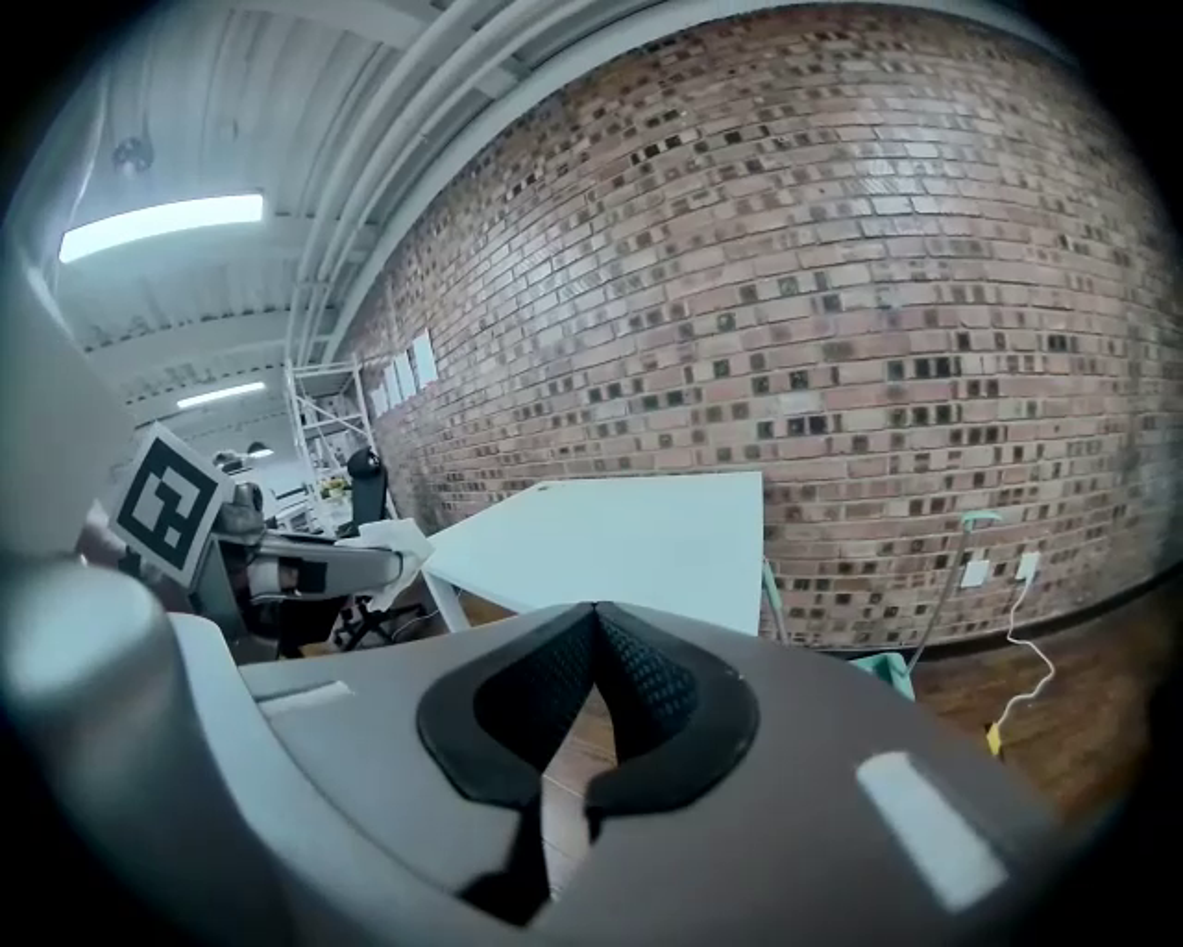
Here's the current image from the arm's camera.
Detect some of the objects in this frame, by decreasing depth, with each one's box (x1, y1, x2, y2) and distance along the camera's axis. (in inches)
1. white paper sheet: [396, 351, 418, 398], 61.7 in
2. white paper sheet: [412, 331, 438, 387], 54.7 in
3. black office chair: [335, 448, 427, 651], 53.7 in

